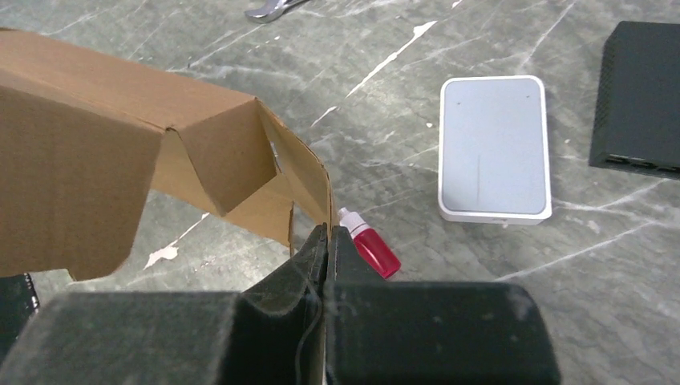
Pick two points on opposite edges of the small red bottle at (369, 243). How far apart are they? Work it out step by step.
Physical size: about 5.9 cm
Edges: (340, 210), (394, 273)
Apparent size = sqrt((394 - 340)^2 + (273 - 210)^2) = 83 px
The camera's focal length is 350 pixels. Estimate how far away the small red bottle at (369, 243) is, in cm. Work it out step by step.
Depth = focal length * physical size / apparent size = 350 * 5.9 / 83 = 24.9 cm
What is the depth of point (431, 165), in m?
0.264
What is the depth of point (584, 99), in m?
0.252
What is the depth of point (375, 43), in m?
0.307
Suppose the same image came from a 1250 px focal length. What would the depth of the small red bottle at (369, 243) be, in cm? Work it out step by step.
Depth = focal length * physical size / apparent size = 1250 * 5.9 / 83 = 88.9 cm
